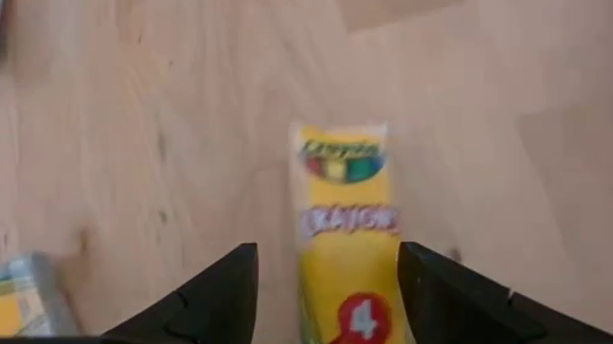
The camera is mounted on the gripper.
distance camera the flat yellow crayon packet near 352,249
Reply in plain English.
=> I'd say 11.3 cm.
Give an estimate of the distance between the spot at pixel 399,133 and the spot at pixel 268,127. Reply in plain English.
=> It's about 4.8 cm.
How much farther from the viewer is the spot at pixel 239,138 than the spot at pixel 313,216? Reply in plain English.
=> It's 3.3 cm farther away.
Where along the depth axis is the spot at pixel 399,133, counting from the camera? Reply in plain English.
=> I'd estimate 14.3 cm.
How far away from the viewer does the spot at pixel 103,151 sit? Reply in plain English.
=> Approximately 15.3 cm.
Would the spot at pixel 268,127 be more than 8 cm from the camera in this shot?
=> Yes.
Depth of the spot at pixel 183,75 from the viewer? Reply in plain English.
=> It's roughly 15.9 cm from the lens.
